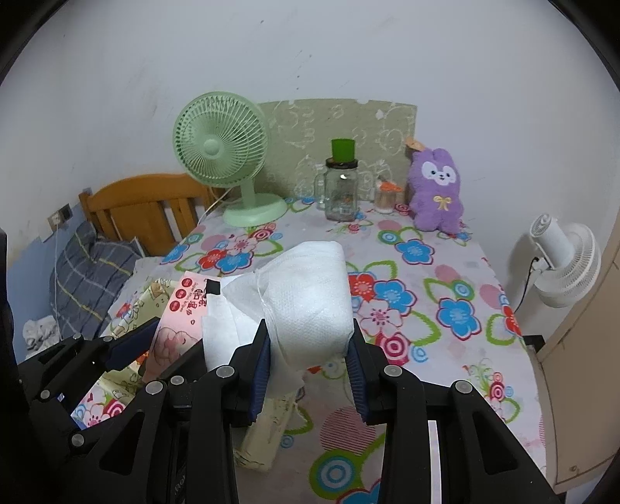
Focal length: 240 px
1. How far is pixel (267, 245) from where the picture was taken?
488 mm
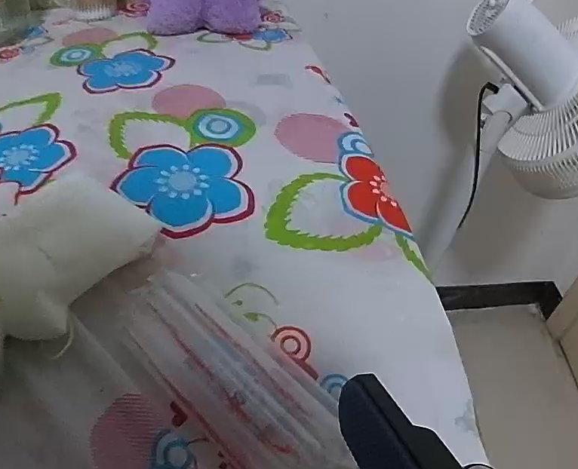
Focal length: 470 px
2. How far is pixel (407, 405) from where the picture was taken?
179 mm
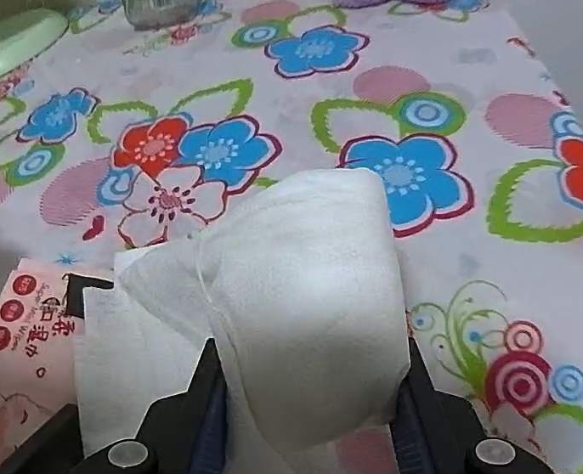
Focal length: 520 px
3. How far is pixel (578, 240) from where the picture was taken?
234 mm
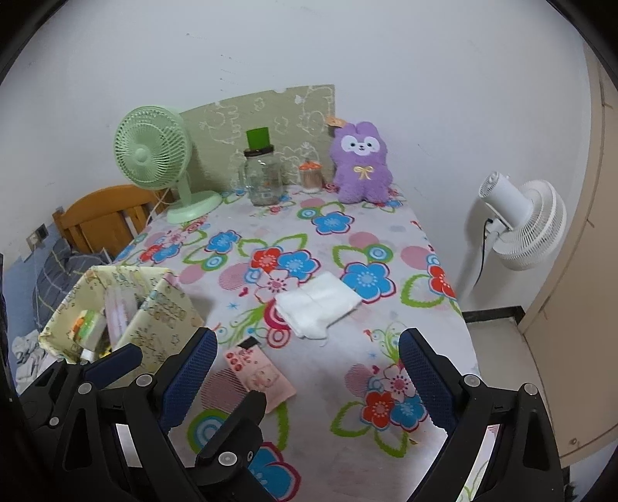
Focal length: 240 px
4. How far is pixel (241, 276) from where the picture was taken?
366 mm
